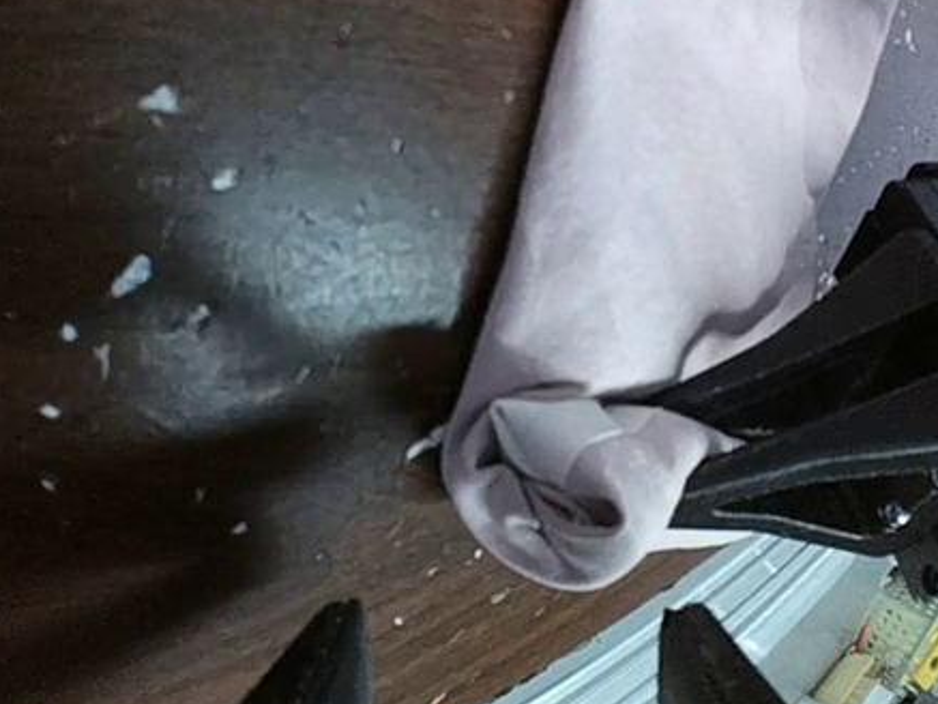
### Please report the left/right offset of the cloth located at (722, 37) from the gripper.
My estimate is 3.5 cm to the right.

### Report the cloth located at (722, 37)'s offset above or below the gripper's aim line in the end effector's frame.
The gripper should go 7.3 cm up.

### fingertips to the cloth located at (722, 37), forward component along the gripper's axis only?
6.3 cm along the approach axis.

